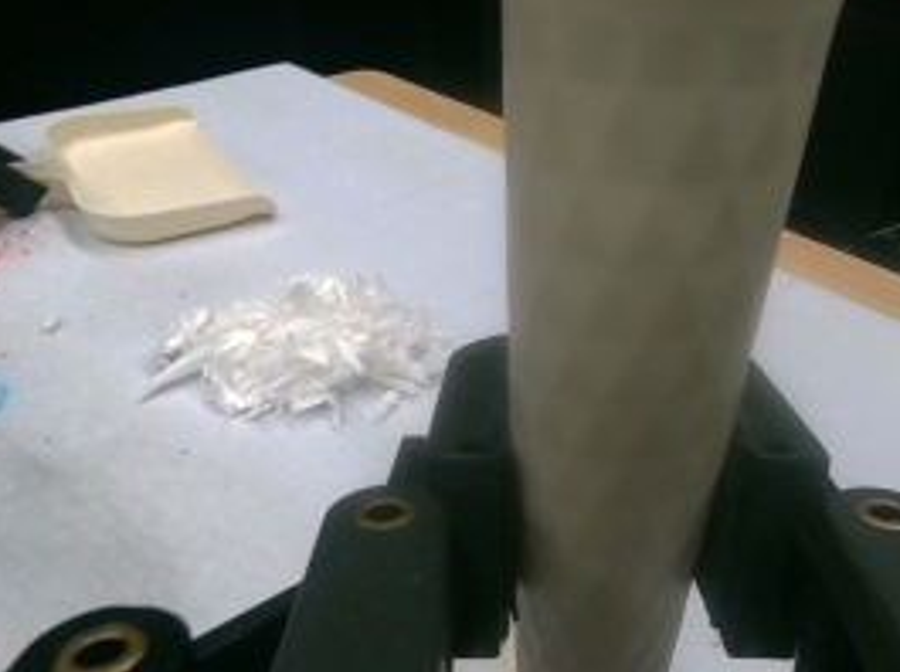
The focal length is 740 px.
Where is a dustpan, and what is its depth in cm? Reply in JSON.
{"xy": [147, 174], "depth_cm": 47.7}
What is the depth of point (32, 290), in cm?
37.4
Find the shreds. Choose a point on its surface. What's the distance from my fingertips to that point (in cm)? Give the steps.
Where the fingertips would meet: pixel (593, 419), depth ≈ 11.2 cm
Shreds: pixel (300, 344), depth ≈ 31.7 cm
Forward = object depth − fingertip depth = 31.7 − 11.2 = 20.5 cm
Right of the fingertips ≈ -11.0 cm
Down from the fingertips ≈ -2.0 cm
Straight-line distance = √(forward² + right² + down²) = √(20.5² + (-11.0)² + (-2.0)²) = 23.4 cm
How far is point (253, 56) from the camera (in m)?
1.311
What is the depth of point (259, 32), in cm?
129.9
